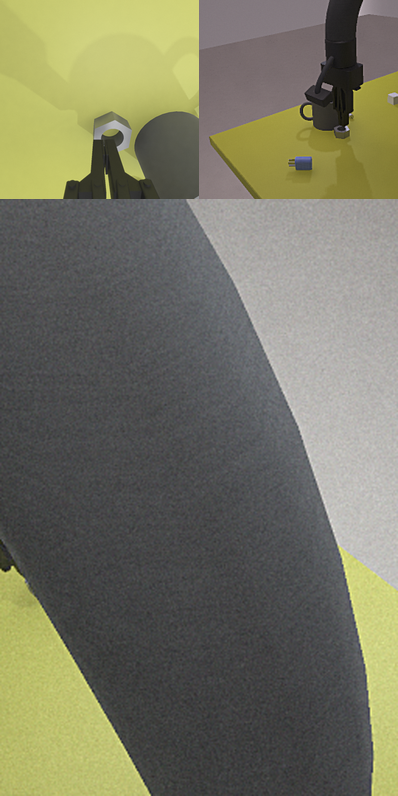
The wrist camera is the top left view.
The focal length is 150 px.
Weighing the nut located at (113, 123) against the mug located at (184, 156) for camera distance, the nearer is the mug.
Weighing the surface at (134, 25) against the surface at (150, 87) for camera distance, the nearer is the surface at (134, 25).
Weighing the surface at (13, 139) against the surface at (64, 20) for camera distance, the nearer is the surface at (64, 20).
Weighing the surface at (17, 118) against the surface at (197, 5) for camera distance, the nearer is the surface at (197, 5).
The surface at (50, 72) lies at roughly 0.144 meters from the camera.
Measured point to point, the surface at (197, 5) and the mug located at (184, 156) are 0.130 meters apart.
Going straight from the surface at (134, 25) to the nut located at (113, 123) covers 0.094 meters.
